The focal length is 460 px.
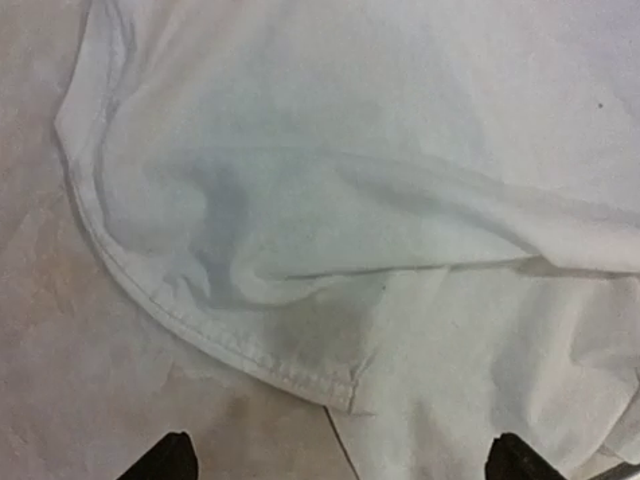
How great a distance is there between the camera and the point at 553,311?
0.179 meters

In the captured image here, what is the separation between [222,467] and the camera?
0.184 meters

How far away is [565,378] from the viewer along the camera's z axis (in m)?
0.180

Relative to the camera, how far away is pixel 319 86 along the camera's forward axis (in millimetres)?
179

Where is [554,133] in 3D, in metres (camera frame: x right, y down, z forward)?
(0.104, -0.047, 0.181)

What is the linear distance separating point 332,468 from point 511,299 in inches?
4.18

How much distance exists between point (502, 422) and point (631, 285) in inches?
3.47

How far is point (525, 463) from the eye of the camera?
0.076 m

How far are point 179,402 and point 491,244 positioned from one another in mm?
145

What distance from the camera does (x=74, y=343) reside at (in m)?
0.184

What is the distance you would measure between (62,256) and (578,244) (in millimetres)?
218

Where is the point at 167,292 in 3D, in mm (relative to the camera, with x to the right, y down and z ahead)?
(-64, 22, 183)

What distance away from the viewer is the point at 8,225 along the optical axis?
0.184 metres

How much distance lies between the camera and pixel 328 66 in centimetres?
17.9

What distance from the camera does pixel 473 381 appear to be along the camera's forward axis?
0.181 meters

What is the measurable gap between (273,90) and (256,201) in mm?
45

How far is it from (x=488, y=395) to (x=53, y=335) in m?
0.197

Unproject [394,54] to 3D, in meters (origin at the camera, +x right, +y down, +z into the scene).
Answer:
(0.031, -0.078, 0.180)
